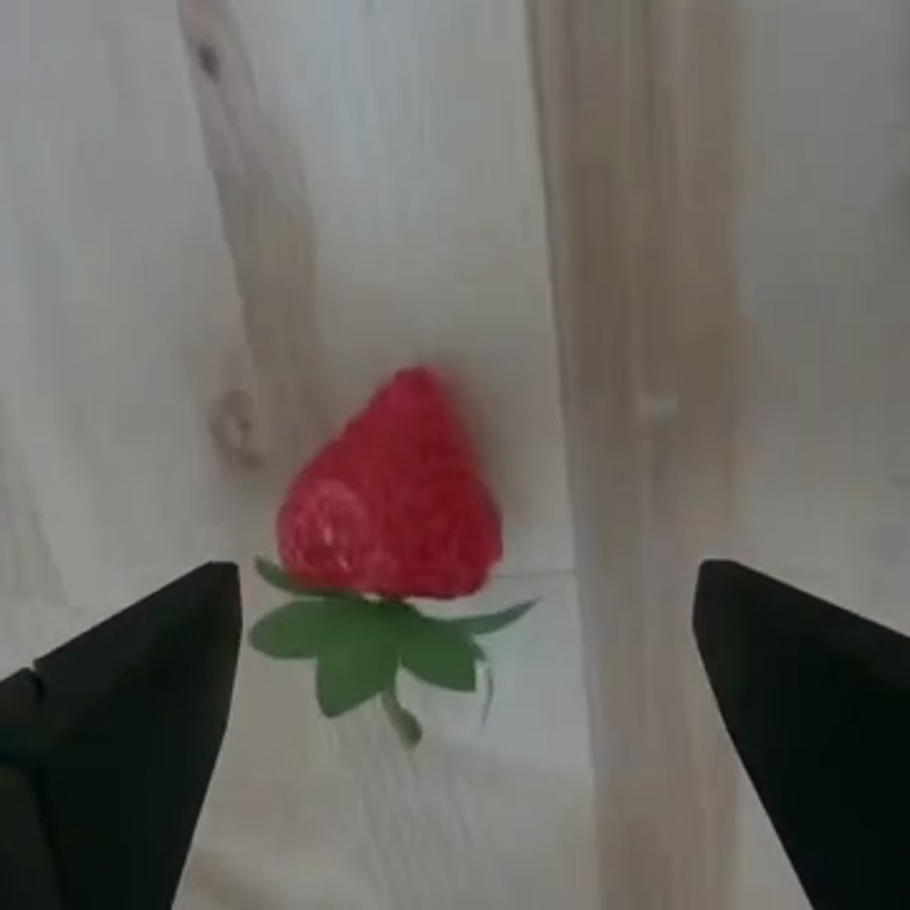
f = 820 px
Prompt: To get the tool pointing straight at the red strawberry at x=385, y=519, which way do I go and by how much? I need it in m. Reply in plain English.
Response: Shift 0.012 m to the left and 0.009 m up.

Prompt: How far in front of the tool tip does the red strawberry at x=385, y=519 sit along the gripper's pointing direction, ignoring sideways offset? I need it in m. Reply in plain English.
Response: 0.007 m.

